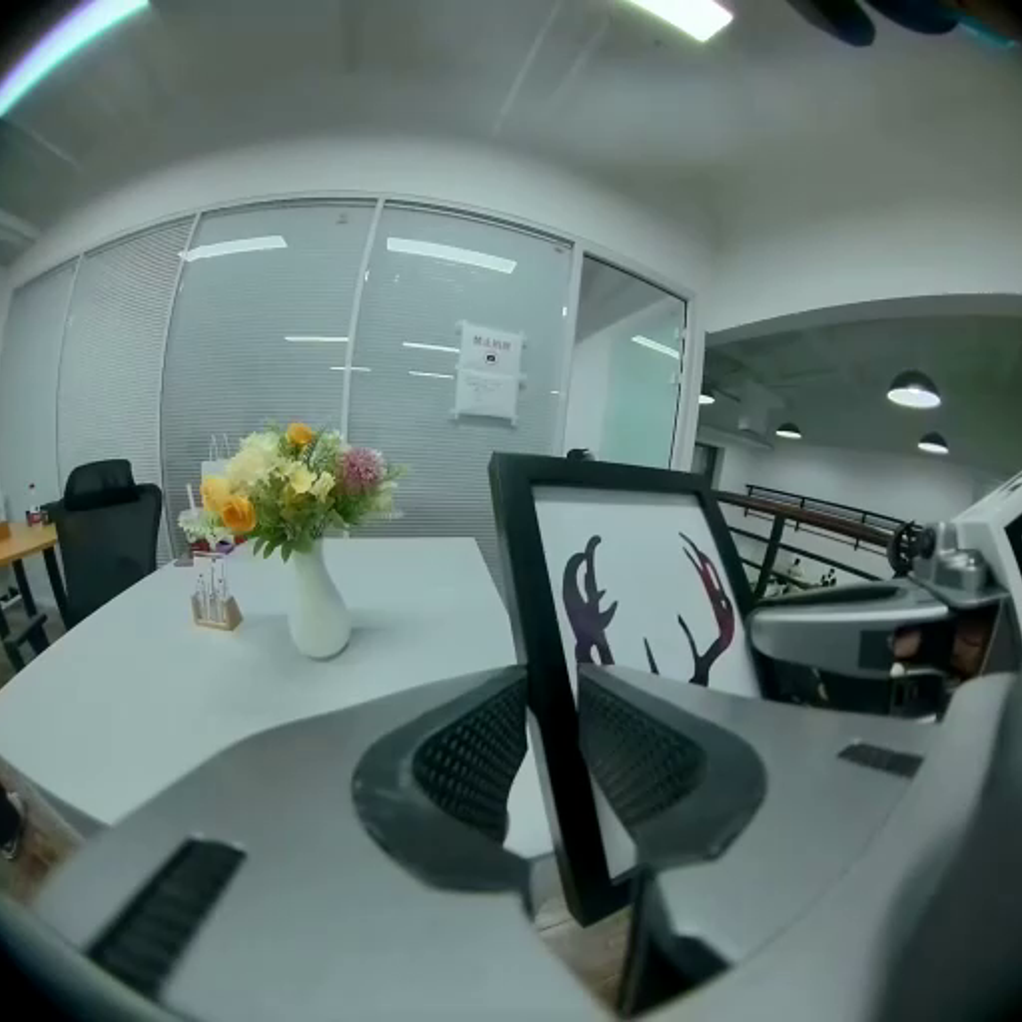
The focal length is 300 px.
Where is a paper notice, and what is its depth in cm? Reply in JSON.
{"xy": [486, 382], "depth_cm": 144.4}
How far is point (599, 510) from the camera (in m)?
0.145
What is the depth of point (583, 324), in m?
2.123
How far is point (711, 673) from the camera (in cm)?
12.7
